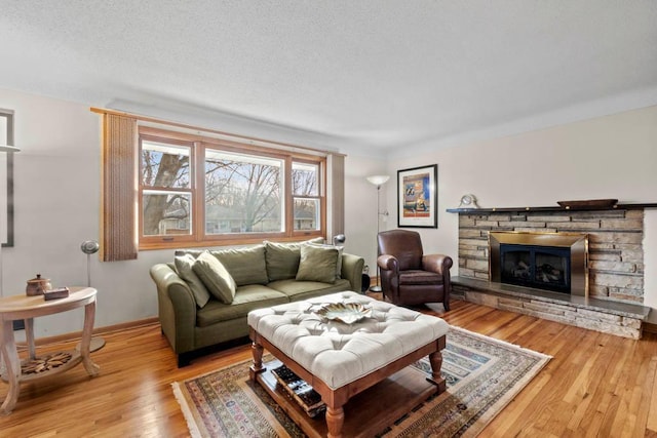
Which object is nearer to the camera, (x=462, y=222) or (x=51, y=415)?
(x=51, y=415)

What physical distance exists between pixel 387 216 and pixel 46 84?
4738 mm

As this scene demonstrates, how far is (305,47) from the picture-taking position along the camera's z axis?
6.81 feet

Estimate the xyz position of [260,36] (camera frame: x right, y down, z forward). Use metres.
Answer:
(-0.46, -1.24, 1.94)

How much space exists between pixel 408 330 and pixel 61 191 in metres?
3.27

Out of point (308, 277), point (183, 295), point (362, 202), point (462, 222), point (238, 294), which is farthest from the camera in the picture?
point (362, 202)

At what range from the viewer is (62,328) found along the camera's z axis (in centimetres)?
269

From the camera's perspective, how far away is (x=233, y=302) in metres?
2.54

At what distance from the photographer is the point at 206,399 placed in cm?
182

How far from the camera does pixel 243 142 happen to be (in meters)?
3.76

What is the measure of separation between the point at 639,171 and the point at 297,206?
3.94 m

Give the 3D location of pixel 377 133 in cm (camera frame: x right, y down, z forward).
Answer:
(73, -127, 426)

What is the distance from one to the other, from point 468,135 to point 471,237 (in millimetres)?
1489

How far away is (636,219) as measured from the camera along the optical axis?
2.89 metres

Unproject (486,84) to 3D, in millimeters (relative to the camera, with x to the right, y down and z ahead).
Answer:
(1474, -1258, 2674)

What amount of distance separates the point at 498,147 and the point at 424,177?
116cm

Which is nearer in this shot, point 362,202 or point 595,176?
point 595,176

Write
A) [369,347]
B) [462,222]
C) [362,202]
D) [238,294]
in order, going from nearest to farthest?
[369,347], [238,294], [462,222], [362,202]

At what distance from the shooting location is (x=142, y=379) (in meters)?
2.07

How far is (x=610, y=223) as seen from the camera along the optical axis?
304 cm

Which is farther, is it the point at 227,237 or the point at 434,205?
the point at 434,205

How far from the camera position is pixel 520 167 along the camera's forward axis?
3699 mm

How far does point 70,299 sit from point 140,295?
1.09 m
